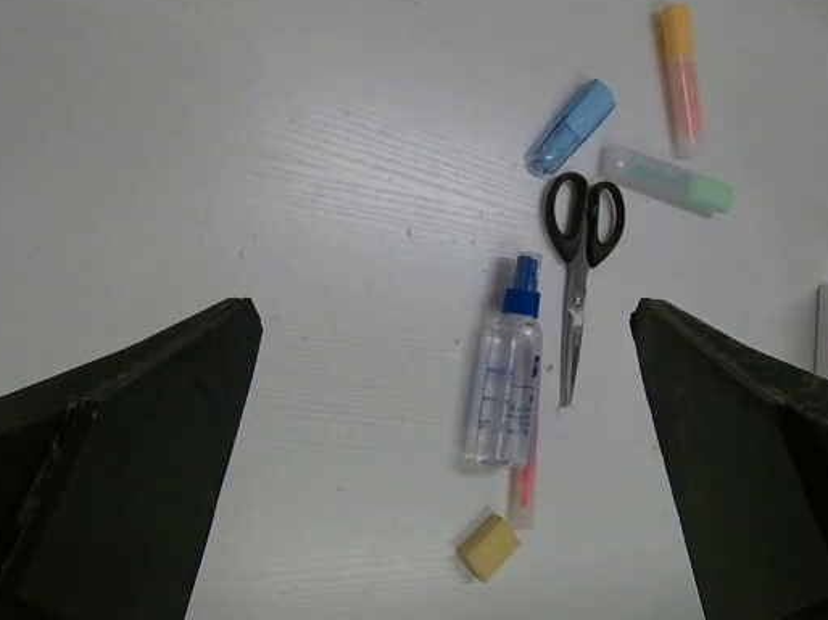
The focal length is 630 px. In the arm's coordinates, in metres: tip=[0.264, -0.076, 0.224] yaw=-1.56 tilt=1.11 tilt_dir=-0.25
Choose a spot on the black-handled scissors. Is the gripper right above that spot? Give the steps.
Black-handled scissors: at (579, 245)
Going straight down, the gripper lands at: (278, 329)
Error right in the picture ≈ 0.196 m
Error up in the picture ≈ 0.057 m
Picture right, in the arm's axes = (cos(yaw), sin(yaw)) = (cos(-1.56), sin(-1.56)) = (0.011, -1.000)
Picture up, in the arm's axes = (-sin(yaw), cos(yaw)) = (1.000, 0.011)
Move = error right × picture right + error up × picture up = 0.196 × (0.011, -1.000) + 0.057 × (1.000, 0.011) = (0.059, -0.195) m
Goal = tip + move = (0.264, -0.076) + (0.059, -0.195) = (0.323, -0.271) m
Distance to move = √(0.059² + (-0.195)²) = 0.204 m
Lined up (within 0.02 m)? 0.204 ≥ 0.02, so no
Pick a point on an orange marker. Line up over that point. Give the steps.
Orange marker: at (678, 36)
Going straight down, the gripper lands at: (278, 329)
Error right in the picture ≈ 0.284 m
Error up in the picture ≈ 0.222 m
Picture right, in the arm's axes = (cos(yaw), sin(yaw)) = (cos(-1.56), sin(-1.56)) = (0.011, -1.000)
Picture up, in the arm's axes = (-sin(yaw), cos(yaw)) = (1.000, 0.011)
Move = error right × picture right + error up × picture up = 0.284 × (0.011, -1.000) + 0.222 × (1.000, 0.011) = (0.225, -0.282) m
Goal = tip + move = (0.264, -0.076) + (0.225, -0.282) = (0.489, -0.358) m
Distance to move = √(0.225² + (-0.282)²) = 0.361 m
Lined up already (within 0.02 m)? 0.361 ≥ 0.02, so no
